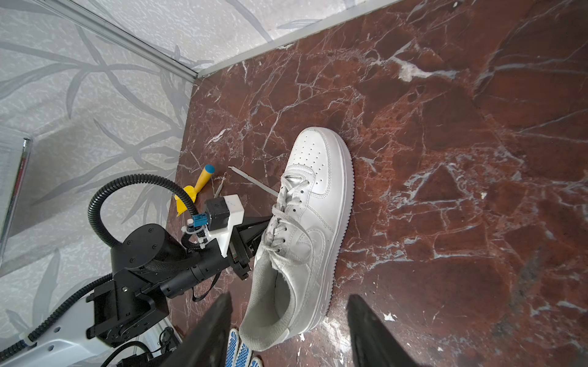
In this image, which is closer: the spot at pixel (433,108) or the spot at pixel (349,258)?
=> The spot at pixel (433,108) is in front.
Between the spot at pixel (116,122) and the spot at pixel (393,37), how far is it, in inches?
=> It comes to 29.4 inches.
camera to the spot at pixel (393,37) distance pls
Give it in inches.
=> Depth: 11.5 inches.
